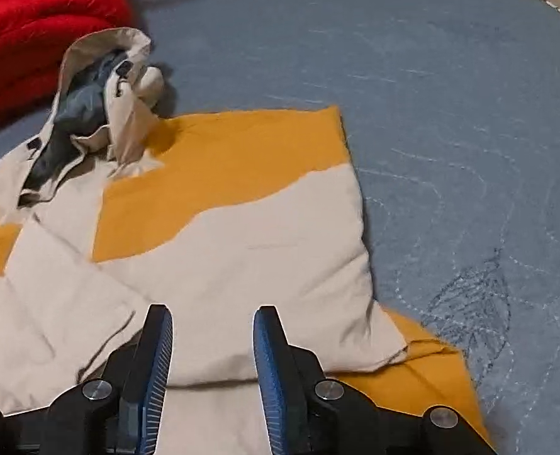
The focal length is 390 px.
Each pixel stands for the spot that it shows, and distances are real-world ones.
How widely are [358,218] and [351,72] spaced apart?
25.3 cm

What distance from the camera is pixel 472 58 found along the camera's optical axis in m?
0.44

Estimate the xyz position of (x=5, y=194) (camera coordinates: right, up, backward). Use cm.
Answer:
(-31.3, 3.7, -36.4)

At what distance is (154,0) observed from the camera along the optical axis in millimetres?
775

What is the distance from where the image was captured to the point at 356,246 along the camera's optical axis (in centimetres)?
26.5

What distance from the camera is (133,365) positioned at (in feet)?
0.28

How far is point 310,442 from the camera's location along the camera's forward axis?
2.84 inches

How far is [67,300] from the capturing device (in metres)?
0.29

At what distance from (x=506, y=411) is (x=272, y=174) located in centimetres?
27.3

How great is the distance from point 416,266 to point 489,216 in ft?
0.29

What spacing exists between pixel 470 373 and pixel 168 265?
241 millimetres

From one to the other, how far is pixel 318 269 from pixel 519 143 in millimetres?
268

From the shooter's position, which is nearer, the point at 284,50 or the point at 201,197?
the point at 201,197

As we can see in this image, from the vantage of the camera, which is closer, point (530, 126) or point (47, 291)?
point (47, 291)

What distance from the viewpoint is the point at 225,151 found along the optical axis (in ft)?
1.25

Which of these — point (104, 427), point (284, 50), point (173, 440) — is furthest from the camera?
point (284, 50)

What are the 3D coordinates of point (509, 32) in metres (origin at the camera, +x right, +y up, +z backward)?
(0.374, 0.289, -0.471)

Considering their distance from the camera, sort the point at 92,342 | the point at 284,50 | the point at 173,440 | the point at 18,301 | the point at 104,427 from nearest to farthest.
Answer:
the point at 104,427 → the point at 173,440 → the point at 92,342 → the point at 18,301 → the point at 284,50

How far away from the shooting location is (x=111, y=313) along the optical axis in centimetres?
26.6

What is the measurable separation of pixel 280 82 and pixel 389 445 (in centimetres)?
45.4

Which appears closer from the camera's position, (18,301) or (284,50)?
(18,301)

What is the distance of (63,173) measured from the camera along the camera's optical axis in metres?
0.39

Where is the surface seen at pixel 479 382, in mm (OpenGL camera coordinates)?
(141, -105, -226)
